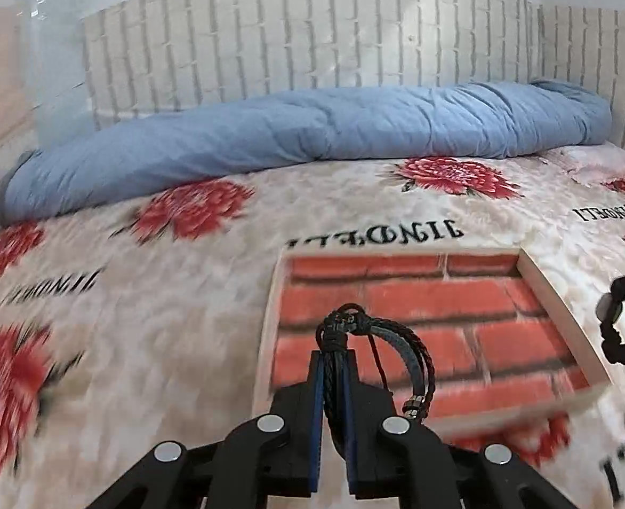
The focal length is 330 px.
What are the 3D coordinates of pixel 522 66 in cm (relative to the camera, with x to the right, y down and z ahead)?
(90.9, -86.4, 107.0)

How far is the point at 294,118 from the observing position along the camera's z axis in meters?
0.75

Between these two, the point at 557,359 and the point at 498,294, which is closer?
the point at 557,359

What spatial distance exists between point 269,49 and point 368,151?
577mm

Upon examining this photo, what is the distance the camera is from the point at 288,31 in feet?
3.11

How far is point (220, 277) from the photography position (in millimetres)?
428

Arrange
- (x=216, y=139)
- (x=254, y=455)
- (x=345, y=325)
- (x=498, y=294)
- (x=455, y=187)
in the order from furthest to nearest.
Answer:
(x=216, y=139) > (x=455, y=187) > (x=498, y=294) > (x=345, y=325) > (x=254, y=455)

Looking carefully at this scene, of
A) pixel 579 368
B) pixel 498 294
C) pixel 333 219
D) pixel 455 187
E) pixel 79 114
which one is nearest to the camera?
pixel 579 368

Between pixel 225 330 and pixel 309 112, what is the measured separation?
24.05 inches

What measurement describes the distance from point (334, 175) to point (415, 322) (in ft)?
1.47

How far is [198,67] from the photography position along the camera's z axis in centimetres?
96.6

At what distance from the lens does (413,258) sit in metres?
0.41

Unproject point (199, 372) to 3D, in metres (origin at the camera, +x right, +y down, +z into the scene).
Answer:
(-0.113, 0.113, 0.298)

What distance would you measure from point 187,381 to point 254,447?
26.3cm

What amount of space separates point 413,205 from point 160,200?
0.54 m

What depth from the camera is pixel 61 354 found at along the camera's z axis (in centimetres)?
31.5

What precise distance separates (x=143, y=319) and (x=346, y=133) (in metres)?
0.60

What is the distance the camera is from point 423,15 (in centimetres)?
95.0

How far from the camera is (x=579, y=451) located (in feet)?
0.59

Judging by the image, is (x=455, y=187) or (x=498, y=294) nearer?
(x=498, y=294)

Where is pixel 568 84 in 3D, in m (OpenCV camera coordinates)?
(0.939, -0.672, 0.835)

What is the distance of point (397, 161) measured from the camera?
782 mm
